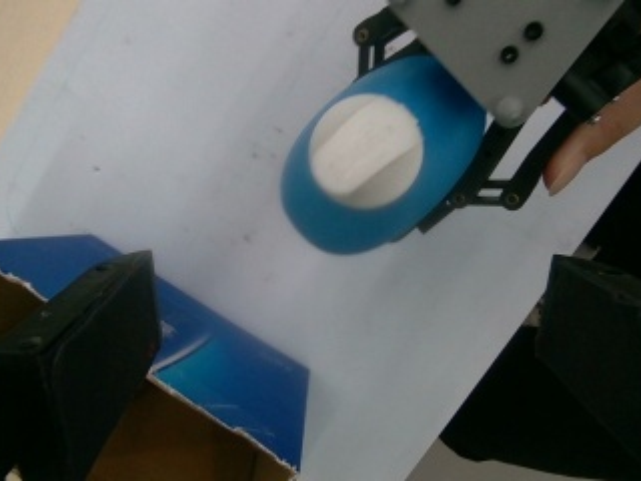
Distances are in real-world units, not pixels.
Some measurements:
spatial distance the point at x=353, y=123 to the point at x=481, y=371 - 14.3 inches
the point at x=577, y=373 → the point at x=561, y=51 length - 3.1 inches
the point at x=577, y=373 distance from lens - 3.4 inches
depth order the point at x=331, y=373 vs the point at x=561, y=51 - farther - the point at x=331, y=373
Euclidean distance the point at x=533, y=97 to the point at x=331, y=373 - 13.6 inches
